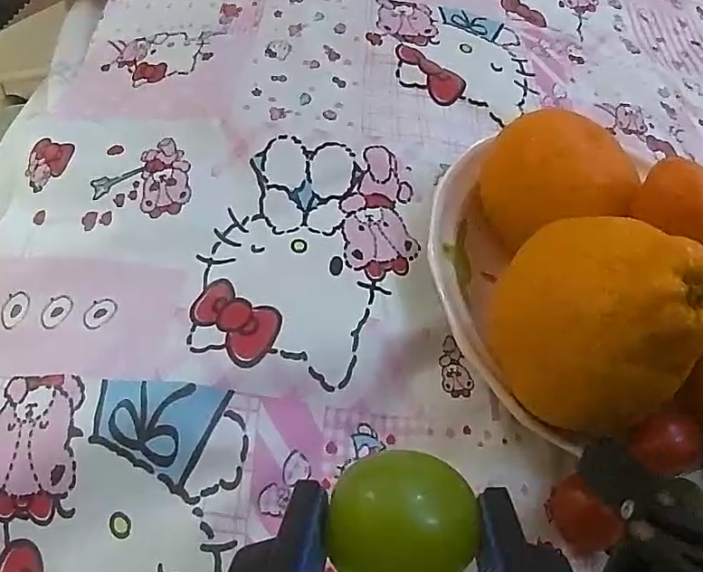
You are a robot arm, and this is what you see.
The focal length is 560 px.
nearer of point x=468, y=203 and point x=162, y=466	point x=162, y=466
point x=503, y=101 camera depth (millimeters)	332
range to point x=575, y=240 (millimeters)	178
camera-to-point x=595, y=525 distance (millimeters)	187
